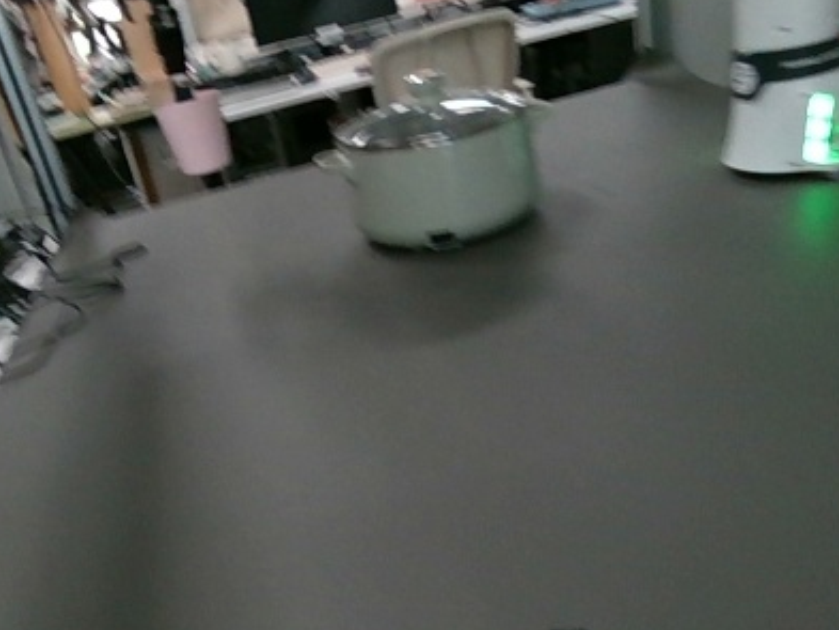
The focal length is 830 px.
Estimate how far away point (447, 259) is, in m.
1.00
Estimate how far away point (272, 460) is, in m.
0.68
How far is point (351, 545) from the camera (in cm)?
56.2
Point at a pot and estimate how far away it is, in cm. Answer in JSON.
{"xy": [442, 171], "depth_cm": 96.3}
